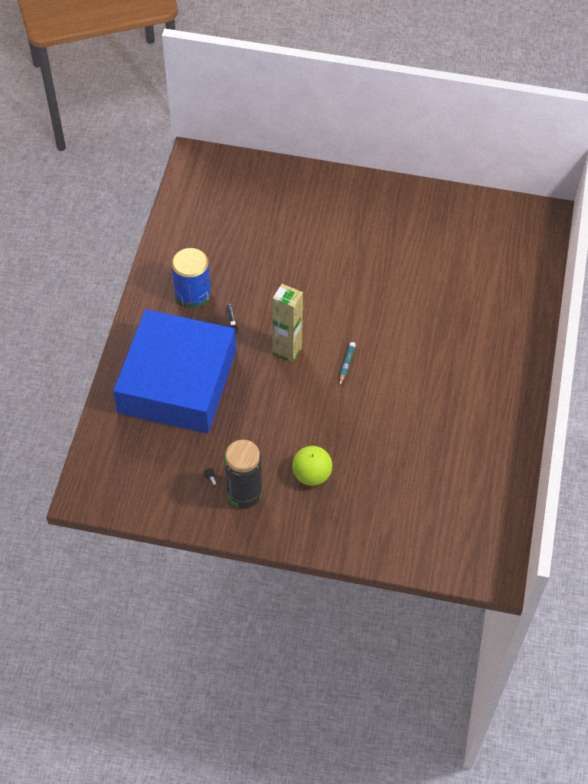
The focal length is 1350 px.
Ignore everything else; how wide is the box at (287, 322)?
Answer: Approximately 0.06 metres.
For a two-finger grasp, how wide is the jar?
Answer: Approximately 0.06 metres.
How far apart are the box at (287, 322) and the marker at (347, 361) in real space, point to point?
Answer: Approximately 0.17 metres.
